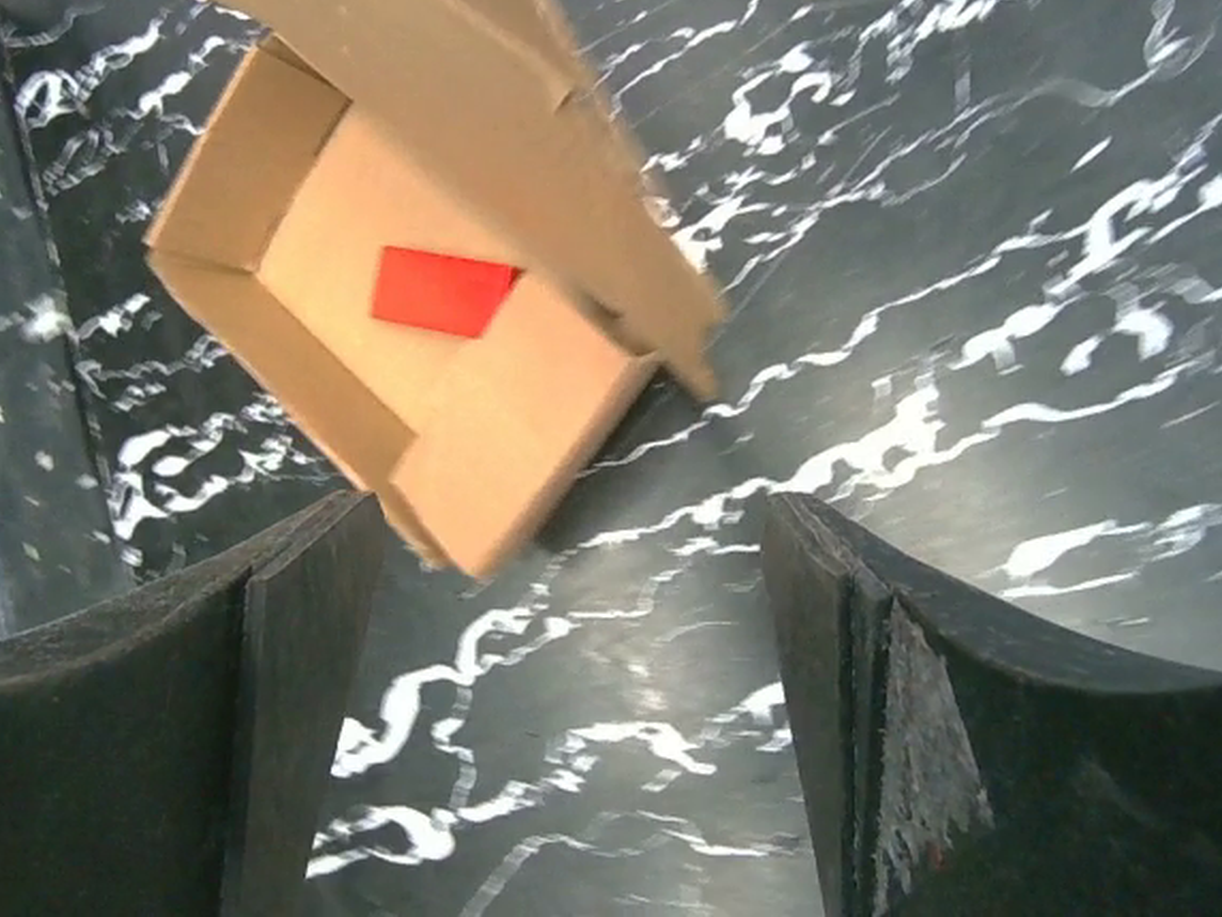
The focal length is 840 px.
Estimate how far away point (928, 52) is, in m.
0.300
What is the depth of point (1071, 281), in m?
0.276
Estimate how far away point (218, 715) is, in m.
0.086
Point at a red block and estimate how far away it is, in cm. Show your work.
Location: (428, 291)
Endpoints: (438, 330), (450, 258)
Span in pixels = √((450 − 438)² + (330 − 258)²) = 73 px
Physical span ≈ 2.7 cm
Depth = focal length × physical span ÷ span in pixels = 840 × 2.7 ÷ 73 = 31.1 cm
